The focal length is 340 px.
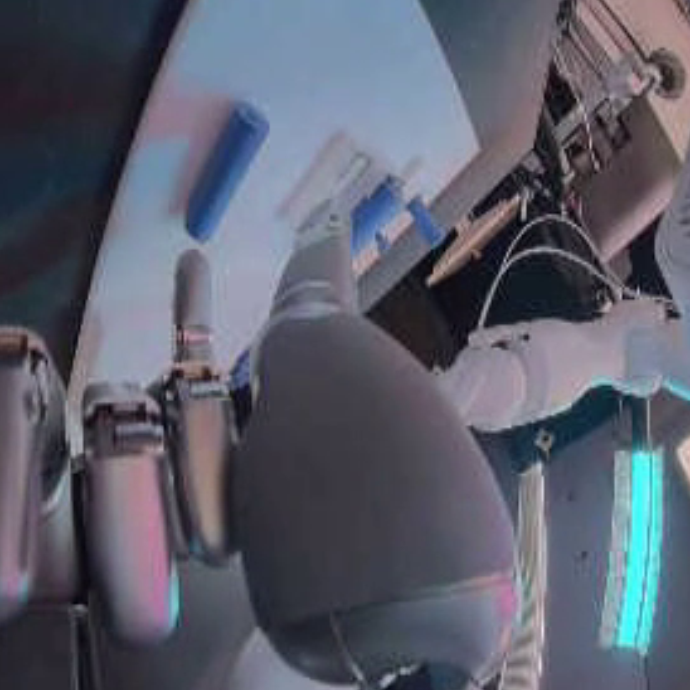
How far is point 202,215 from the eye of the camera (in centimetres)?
12.0

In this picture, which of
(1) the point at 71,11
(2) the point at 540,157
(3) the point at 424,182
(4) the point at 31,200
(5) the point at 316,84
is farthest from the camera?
(2) the point at 540,157

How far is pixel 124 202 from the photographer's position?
4.06 inches

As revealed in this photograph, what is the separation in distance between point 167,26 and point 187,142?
3.9 centimetres

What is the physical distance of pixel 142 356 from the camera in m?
0.197

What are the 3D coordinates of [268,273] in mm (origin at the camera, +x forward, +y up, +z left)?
(247, 43, 57)

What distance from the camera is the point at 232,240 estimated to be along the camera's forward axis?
0.180 m

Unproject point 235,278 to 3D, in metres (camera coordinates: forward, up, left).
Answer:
(0.217, 0.036, 0.072)

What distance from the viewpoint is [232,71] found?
0.098 meters

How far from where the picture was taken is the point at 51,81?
56mm

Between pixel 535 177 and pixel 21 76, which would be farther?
pixel 535 177

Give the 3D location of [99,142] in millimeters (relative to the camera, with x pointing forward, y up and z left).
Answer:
(81, 53, 75)

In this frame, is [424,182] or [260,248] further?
[424,182]

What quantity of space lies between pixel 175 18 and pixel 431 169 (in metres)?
0.290

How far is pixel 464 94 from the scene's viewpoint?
9.35 inches

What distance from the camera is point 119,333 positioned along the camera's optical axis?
0.162 meters

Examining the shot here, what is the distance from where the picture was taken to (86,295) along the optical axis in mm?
125

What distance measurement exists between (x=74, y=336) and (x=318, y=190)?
15.0 cm

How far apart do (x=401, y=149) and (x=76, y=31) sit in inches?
8.70

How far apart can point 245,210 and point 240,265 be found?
0.158 feet

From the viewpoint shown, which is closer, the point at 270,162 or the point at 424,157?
the point at 270,162

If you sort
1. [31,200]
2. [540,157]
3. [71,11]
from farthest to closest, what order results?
1. [540,157]
2. [31,200]
3. [71,11]

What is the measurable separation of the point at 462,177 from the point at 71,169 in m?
0.450
